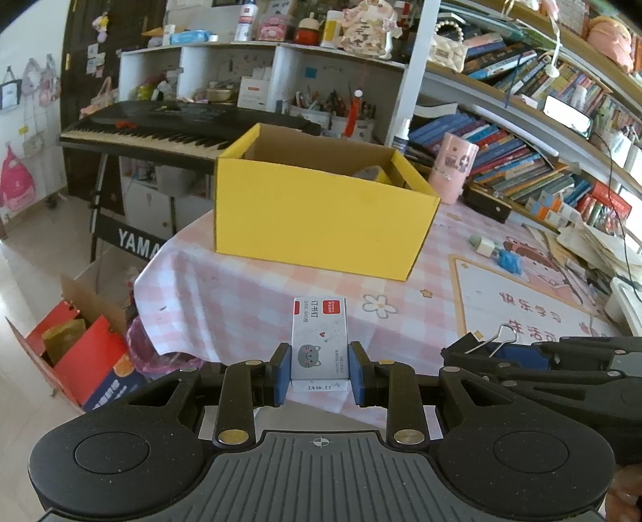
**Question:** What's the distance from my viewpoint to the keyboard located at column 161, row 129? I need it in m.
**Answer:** 0.684

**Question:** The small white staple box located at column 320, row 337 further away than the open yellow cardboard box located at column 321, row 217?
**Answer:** no

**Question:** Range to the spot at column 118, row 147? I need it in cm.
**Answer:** 61.9

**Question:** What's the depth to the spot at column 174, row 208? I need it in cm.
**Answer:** 112.7

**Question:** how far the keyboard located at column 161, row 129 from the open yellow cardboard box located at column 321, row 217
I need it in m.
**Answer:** 0.689

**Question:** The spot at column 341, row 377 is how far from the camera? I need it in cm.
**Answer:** 13.3

